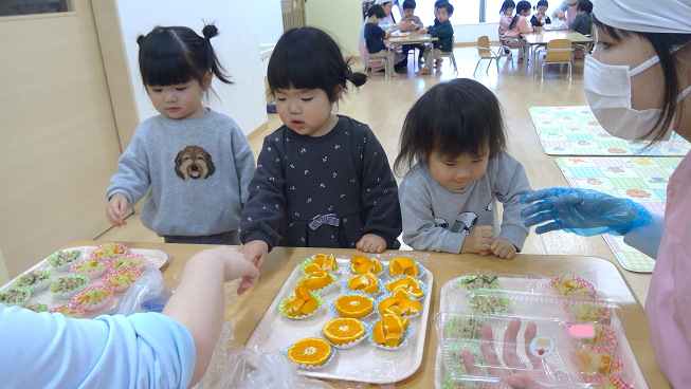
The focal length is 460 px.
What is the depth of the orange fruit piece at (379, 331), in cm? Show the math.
Edges: (379, 319), (382, 344)
Actual size ≈ 4.8 cm
Size in the image = √((382 − 379)² + (344 − 319)²) = 25 px
Distance from the camera = focal length × actual size / size in the image = 460 × 4.8 / 25 = 88.3 cm
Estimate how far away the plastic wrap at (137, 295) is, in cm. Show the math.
Edges: (156, 268), (112, 315)
Actual size ≈ 12.2 cm
Size in the image = √((156 − 112)² + (315 − 268)²) = 64 px
Distance from the camera = focal length × actual size / size in the image = 460 × 12.2 / 64 = 87.7 cm
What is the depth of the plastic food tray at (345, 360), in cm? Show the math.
Edges: (247, 341), (425, 341)
Actual size ≈ 34.4 cm
Size in the image = 425 − 247 = 178 px
Distance from the camera = focal length × actual size / size in the image = 460 × 34.4 / 178 = 88.9 cm
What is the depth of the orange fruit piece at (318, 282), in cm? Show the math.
Edges: (299, 285), (330, 274)
Actual size ≈ 7.3 cm
Size in the image = √((330 − 299)² + (285 − 274)²) = 33 px
Distance from the camera = focal length × actual size / size in the image = 460 × 7.3 / 33 = 101.8 cm
